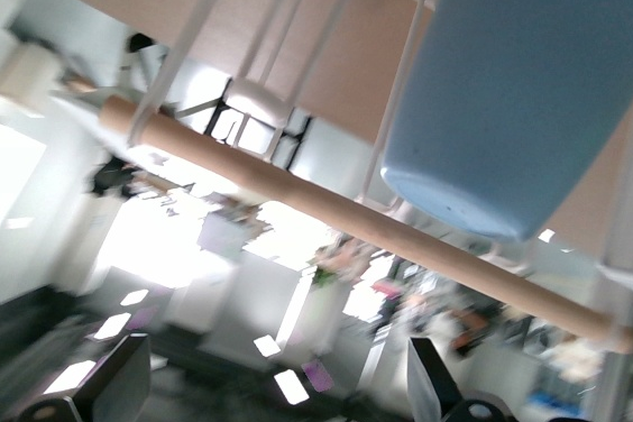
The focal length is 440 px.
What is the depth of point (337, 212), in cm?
17.1
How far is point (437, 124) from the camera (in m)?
0.137
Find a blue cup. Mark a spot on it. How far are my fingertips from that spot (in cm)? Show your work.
Where the fingertips would meet: pixel (281, 344), depth ≈ 16.4 cm
Blue cup: pixel (535, 63), depth ≈ 12.7 cm
Forward = object depth − fingertip depth = 12.7 − 16.4 = -3.7 cm
Right of the fingertips ≈ 7.7 cm
Down from the fingertips ≈ -9.6 cm
Total distance = √(forward² + right² + down²) = √((-3.7)² + 7.7² + (-9.6)²) = 12.9 cm
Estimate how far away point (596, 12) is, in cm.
12.4
